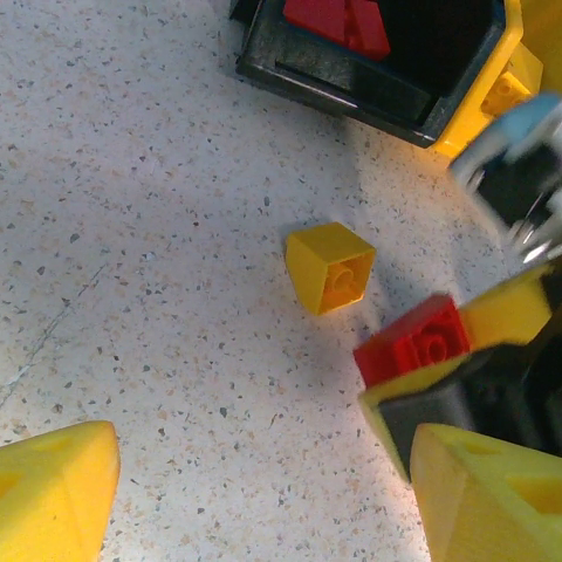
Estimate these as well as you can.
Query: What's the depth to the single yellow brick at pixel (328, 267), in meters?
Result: ~0.211 m
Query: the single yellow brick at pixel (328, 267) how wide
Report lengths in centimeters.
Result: ~4.2 cm
